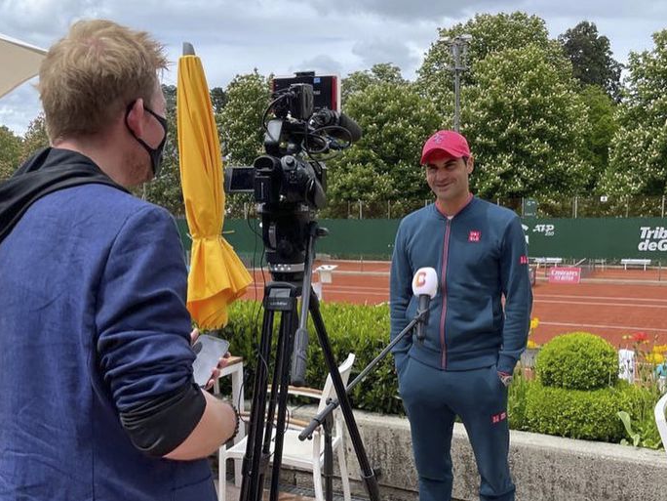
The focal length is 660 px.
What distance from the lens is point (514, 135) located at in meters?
28.2

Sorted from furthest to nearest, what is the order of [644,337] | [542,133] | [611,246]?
[542,133] > [611,246] > [644,337]

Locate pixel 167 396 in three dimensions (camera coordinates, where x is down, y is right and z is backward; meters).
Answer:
(0.24, -0.27, -1.08)

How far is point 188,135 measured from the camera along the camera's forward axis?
11.5ft

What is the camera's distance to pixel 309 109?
2548 millimetres

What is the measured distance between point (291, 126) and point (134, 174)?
1.29 m

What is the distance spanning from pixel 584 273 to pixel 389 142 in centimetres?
1176

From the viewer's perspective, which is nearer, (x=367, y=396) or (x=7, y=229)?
(x=7, y=229)

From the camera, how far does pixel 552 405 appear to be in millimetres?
3557

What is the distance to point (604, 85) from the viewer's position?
59072 mm

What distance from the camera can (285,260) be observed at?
2.49m

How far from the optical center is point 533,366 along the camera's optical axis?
165 inches

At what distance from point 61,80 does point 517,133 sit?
28429mm

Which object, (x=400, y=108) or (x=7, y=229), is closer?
(x=7, y=229)

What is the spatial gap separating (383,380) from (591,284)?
18262mm

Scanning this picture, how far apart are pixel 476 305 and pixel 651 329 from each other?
1288 cm

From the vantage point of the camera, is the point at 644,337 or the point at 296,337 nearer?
the point at 296,337

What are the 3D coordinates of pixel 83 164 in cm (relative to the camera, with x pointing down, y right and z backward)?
(-16, -45, -119)

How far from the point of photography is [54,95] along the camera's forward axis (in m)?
1.18

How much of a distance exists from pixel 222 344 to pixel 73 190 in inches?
29.9

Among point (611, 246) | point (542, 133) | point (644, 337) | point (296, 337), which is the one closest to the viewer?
point (296, 337)

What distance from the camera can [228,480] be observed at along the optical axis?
4254 mm

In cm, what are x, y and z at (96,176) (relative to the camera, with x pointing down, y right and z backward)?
(-13, -43, -118)
